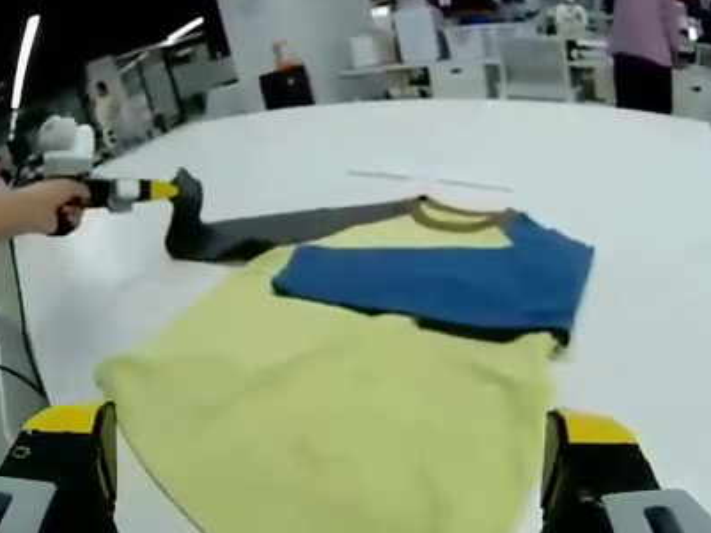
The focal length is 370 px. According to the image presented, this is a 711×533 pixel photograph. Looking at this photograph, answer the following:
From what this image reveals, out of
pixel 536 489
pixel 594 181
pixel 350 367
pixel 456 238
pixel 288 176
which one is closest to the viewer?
pixel 536 489

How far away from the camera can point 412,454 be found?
0.211 meters

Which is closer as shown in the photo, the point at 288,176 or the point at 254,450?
the point at 254,450

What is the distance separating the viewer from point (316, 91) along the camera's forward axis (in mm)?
2817

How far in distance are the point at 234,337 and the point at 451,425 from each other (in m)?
0.207

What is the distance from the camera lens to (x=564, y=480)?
0.232ft

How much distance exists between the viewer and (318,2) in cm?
259.8

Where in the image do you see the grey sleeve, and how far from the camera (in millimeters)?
[266,229], 507 millimeters

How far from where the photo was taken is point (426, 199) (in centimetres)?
49.2

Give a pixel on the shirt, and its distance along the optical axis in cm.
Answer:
(355, 385), 26.7 cm

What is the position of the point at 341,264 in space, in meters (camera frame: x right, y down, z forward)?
(-0.015, -0.002, 0.394)

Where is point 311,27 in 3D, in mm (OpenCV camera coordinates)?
(-331, -1956, 2619)

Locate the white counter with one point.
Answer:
(674, 225)

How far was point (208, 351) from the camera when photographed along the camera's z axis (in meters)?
0.319

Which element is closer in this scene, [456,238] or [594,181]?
[456,238]

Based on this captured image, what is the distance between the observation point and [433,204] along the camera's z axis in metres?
0.480

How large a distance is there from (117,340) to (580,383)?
17.40 inches

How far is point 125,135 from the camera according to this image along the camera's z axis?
168.41 inches

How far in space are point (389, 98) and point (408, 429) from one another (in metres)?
3.348

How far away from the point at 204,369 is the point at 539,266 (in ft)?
1.048
